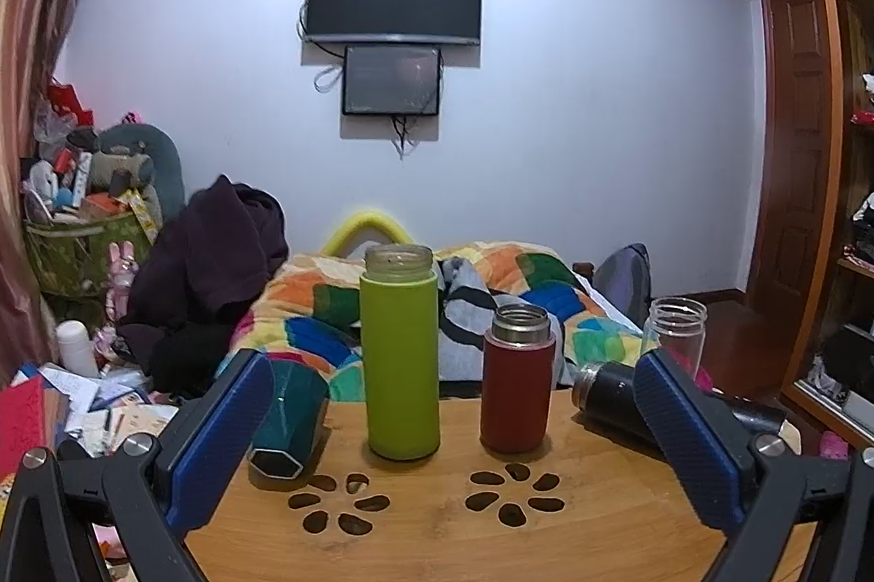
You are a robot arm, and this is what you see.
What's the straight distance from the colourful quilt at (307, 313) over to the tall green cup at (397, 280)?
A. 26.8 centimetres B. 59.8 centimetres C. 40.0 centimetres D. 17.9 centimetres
B. 59.8 centimetres
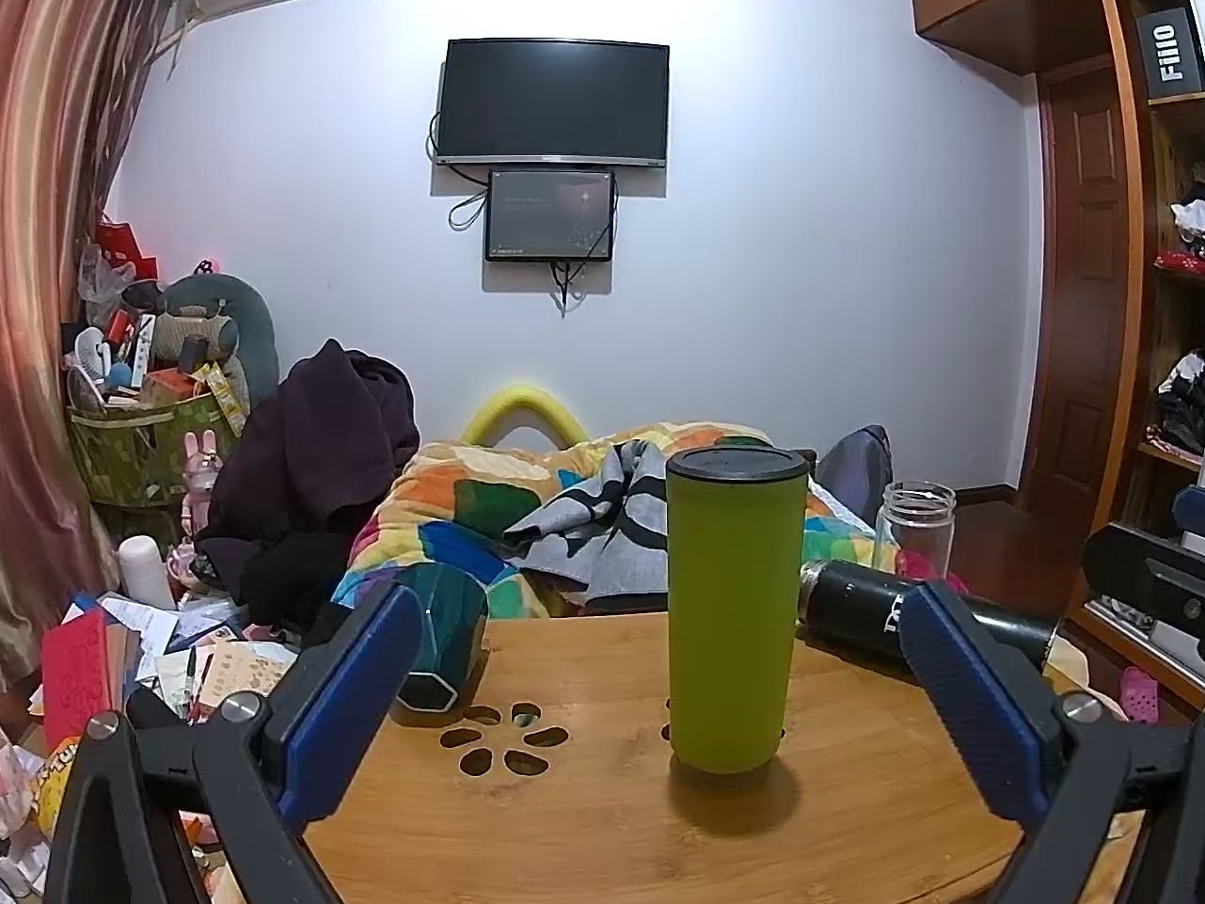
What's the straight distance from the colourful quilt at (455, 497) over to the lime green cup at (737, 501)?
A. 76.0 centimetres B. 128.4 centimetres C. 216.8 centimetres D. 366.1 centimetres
A. 76.0 centimetres
